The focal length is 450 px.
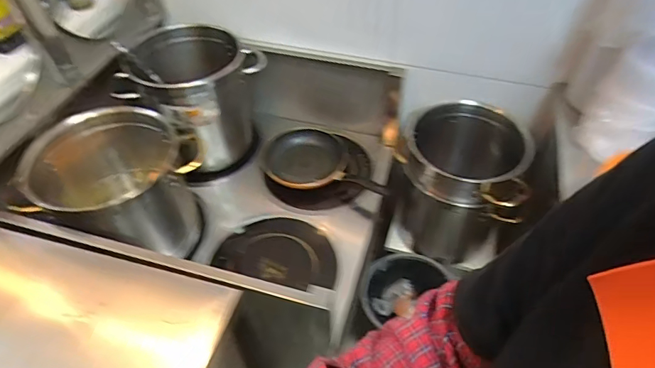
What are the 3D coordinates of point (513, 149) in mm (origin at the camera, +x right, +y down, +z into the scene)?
(549, -101, 1325)

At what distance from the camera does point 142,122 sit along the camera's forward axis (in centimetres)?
107.3

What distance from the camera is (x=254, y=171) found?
1.369 metres

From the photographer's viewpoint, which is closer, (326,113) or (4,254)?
(4,254)

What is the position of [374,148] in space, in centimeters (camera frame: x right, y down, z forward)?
(15.7, -11.9, 150.0)

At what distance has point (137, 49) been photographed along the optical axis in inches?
50.81

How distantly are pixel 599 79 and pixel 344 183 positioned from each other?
0.661 m

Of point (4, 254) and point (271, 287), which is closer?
point (271, 287)

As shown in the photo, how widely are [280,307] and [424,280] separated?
2.328 ft

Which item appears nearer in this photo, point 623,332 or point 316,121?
point 623,332

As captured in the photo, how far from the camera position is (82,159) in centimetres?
108.6

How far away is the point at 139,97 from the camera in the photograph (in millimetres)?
1168

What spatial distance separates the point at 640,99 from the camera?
83.1cm

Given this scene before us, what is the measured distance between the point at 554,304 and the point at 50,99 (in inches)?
46.09

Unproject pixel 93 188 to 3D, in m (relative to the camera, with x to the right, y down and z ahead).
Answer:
(-0.585, 0.012, 1.151)

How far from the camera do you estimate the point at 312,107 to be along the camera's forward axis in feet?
4.794

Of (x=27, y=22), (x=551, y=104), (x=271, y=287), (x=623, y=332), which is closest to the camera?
(x=623, y=332)

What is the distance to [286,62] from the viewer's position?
1318 mm

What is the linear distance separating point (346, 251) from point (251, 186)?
1.182 feet

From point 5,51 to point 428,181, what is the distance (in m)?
1.069

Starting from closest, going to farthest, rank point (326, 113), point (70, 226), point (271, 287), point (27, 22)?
1. point (271, 287)
2. point (70, 226)
3. point (27, 22)
4. point (326, 113)

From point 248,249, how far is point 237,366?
301 millimetres

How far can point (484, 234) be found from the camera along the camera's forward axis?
1302mm
